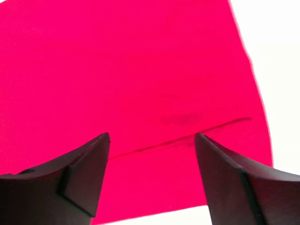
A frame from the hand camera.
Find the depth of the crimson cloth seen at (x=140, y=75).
It's about 23.4 centimeters away.
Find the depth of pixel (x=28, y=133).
It's about 27.7 centimeters away.
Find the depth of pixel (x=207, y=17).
It's about 20.9 centimeters away.
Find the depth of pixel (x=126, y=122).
It's about 25.1 centimeters away.
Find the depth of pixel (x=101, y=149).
It's about 12.7 centimeters away.
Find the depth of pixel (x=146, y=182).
It's about 26.8 centimeters away.
